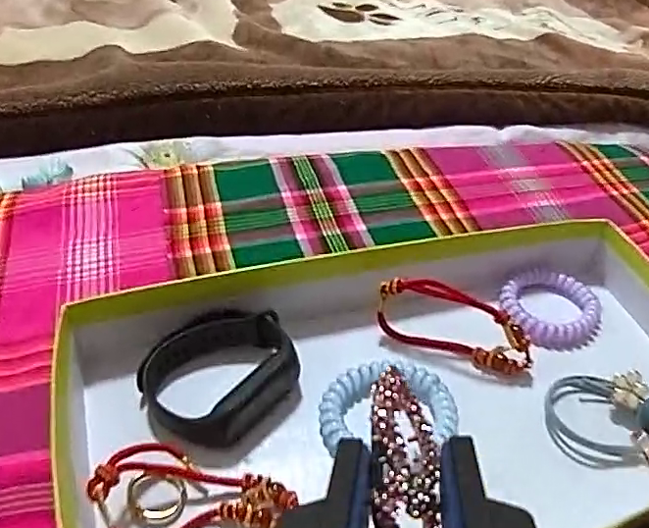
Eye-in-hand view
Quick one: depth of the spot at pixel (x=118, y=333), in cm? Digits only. 24.6
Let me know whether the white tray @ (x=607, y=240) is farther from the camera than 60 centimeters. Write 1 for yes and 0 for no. 0
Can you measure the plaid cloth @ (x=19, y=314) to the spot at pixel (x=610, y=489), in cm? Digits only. 28.0
